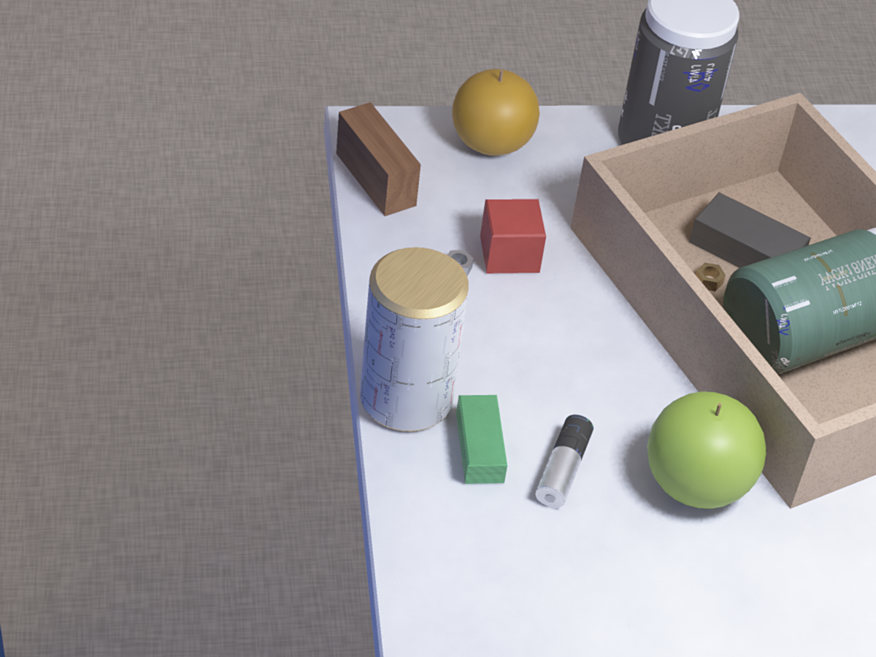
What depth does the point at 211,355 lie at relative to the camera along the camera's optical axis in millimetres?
2432

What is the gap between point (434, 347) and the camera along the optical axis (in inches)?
48.92

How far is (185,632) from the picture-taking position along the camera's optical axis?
7.019 ft

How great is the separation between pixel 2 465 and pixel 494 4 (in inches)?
45.97

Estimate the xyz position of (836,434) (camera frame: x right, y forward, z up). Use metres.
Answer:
(0.264, 1.244, -0.070)

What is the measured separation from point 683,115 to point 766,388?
0.953ft

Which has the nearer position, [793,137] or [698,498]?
[698,498]

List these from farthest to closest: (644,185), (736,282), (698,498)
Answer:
(644,185), (736,282), (698,498)

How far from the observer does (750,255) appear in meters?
1.427

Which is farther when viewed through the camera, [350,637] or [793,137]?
[350,637]

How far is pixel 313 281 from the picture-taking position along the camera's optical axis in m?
2.539

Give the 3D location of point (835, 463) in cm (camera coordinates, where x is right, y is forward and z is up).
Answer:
(27.0, 127.3, -9.2)

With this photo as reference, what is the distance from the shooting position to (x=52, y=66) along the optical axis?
279.8cm

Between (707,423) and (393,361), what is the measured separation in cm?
21.2

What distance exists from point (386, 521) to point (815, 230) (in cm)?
45.3

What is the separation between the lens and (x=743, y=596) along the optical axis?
1.234 metres

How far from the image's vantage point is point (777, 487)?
129.5cm

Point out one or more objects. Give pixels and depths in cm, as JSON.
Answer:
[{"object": "block", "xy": [481, 439], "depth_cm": 127.9}, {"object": "battery", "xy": [564, 461], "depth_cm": 127.3}]
